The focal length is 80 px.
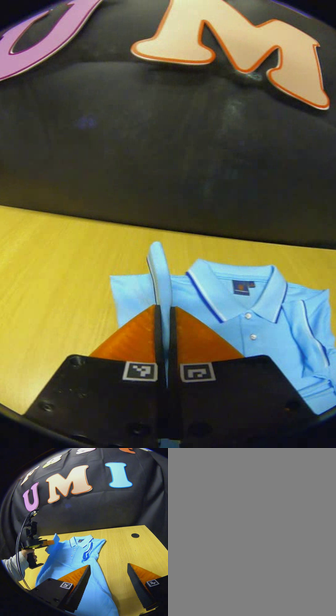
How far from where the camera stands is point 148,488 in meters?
0.311

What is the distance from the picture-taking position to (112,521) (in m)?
0.519

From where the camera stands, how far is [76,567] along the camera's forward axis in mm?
305

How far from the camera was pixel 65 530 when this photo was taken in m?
0.640

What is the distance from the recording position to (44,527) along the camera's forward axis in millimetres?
651

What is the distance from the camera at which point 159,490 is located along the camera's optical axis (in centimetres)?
27.0

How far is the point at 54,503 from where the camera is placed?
1.689 feet

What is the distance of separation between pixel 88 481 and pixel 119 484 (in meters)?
0.209

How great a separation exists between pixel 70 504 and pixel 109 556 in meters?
0.456

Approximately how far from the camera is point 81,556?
1.179 ft

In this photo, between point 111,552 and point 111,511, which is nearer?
point 111,552

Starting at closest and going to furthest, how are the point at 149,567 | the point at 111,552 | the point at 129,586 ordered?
the point at 129,586 < the point at 149,567 < the point at 111,552

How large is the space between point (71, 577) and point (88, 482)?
54.9cm

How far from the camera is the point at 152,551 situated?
0.230 meters

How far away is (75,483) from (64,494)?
12.1cm

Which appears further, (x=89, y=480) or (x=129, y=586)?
(x=89, y=480)

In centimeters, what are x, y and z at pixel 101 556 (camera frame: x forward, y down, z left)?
(32.6, 13.3, -7.7)

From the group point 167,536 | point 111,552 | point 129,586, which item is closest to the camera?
point 129,586

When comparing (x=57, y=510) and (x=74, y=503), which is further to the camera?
(x=57, y=510)

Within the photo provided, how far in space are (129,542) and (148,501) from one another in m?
0.418

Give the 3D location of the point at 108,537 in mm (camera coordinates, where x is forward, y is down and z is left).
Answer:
(448, 38, -152)

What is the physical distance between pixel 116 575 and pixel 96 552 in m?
0.164

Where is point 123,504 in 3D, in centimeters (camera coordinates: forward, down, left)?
(43.0, -22.7, -26.1)
